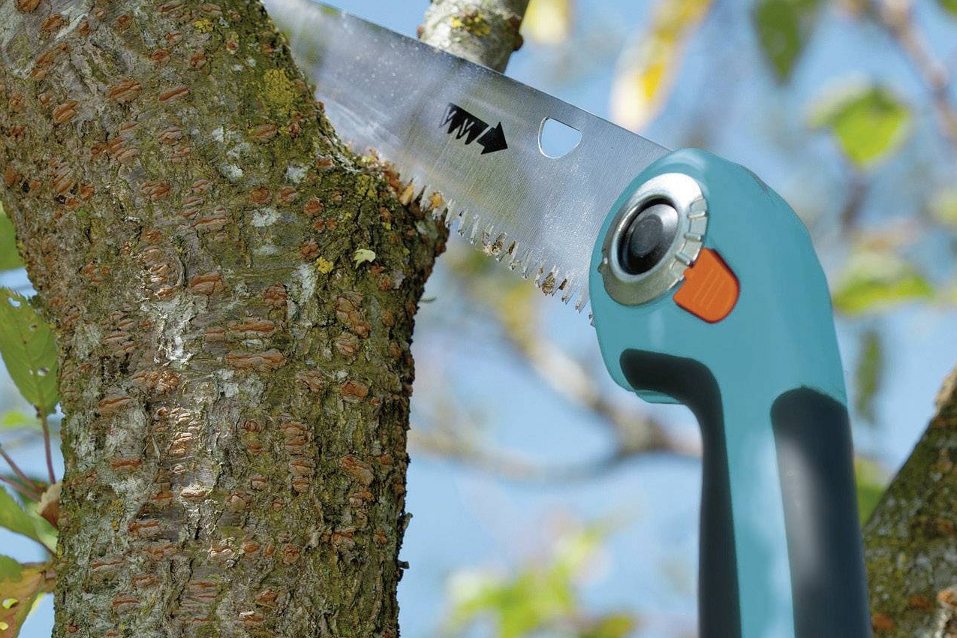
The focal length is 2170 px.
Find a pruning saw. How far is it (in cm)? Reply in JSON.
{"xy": [760, 519], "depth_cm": 37.5}
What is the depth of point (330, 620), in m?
0.41
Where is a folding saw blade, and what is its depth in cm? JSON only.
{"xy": [470, 139], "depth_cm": 47.9}
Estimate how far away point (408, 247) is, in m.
0.45
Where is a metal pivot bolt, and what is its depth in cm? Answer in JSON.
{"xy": [654, 239], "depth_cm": 41.3}
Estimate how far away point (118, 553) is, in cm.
41.0
